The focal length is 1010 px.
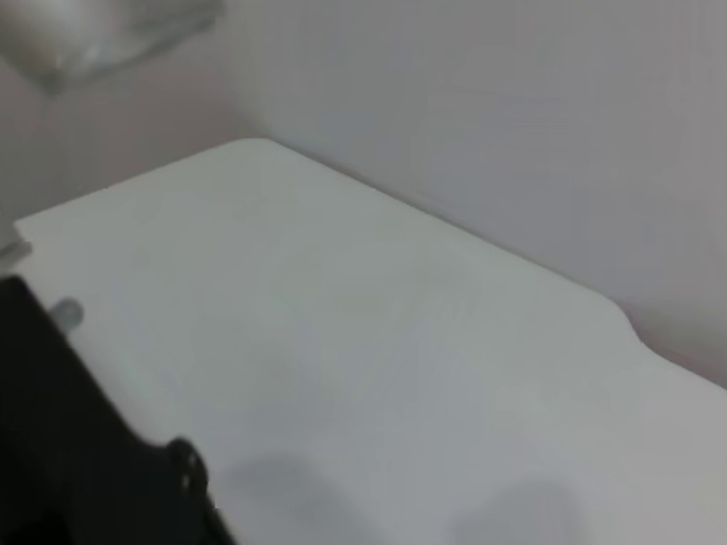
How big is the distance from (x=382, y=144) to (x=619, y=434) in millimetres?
293

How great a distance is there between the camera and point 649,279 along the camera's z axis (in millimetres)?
546

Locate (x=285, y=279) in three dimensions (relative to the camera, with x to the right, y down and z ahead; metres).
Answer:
(-0.049, 0.004, 0.633)

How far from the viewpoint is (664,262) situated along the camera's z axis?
0.530 meters

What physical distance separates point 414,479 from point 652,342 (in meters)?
0.174

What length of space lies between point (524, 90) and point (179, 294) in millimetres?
244

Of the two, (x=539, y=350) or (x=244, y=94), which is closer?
(x=539, y=350)

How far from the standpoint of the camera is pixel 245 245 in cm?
67.6

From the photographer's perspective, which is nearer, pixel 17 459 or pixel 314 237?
pixel 17 459

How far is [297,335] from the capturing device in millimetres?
577

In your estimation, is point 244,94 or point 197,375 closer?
point 197,375

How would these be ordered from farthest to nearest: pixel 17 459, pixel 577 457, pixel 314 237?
pixel 314 237 → pixel 577 457 → pixel 17 459

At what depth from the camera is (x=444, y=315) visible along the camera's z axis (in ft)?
1.904

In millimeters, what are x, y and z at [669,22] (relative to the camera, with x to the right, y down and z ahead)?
(139, -114, 466)

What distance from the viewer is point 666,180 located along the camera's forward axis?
0.506 meters

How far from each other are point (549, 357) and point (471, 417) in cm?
6.3

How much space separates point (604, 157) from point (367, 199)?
0.222 metres

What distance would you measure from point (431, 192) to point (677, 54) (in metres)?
0.233

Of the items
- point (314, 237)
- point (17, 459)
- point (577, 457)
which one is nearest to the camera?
point (17, 459)

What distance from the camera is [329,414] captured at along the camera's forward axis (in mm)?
515

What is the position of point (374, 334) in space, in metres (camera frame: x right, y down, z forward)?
(0.006, 0.035, 0.571)

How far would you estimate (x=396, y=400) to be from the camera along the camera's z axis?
0.519 meters

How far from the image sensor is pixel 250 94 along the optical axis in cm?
81.0
